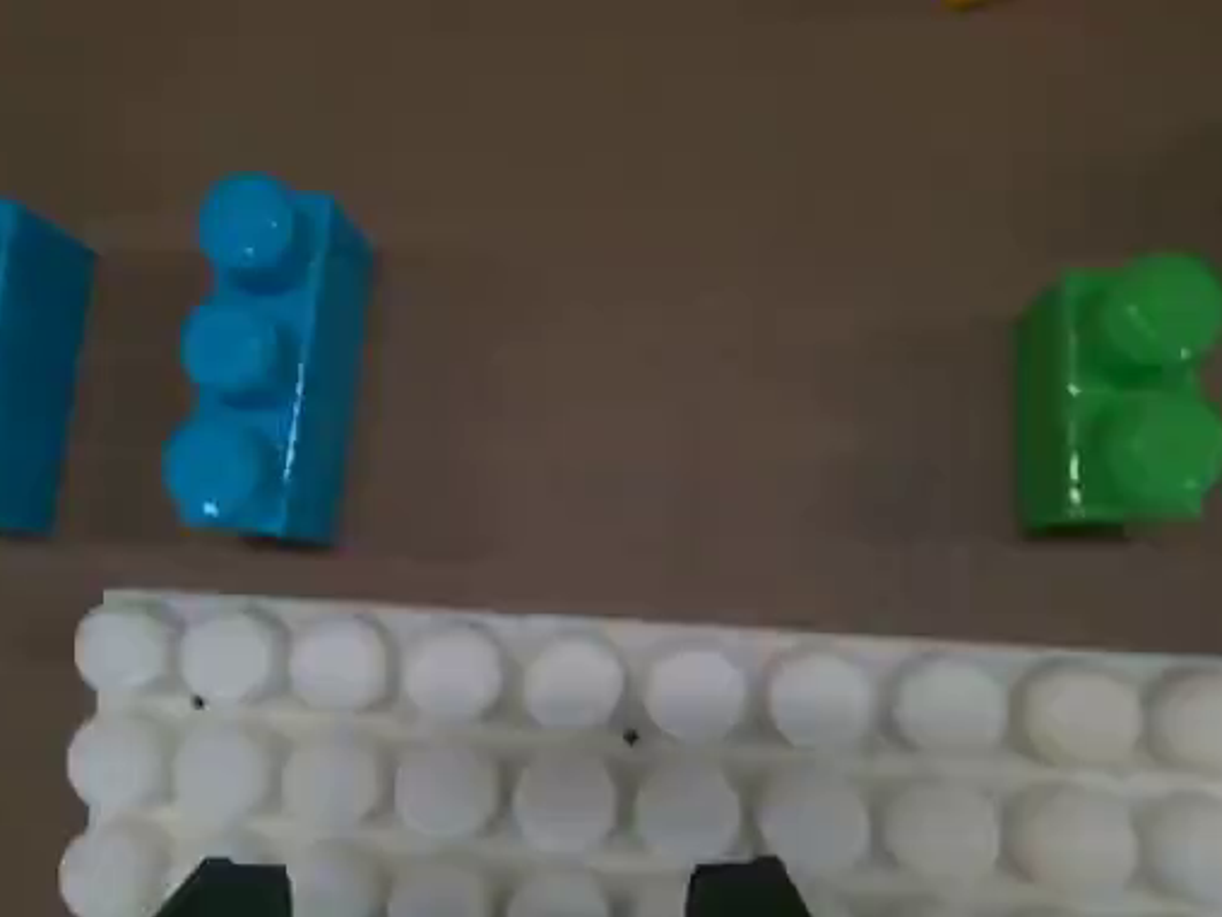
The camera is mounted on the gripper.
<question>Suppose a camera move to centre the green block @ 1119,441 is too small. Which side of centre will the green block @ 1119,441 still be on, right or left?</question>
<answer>right</answer>
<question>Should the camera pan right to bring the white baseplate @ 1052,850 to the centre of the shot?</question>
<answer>yes</answer>
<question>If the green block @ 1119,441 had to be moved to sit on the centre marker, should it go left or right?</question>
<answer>left</answer>
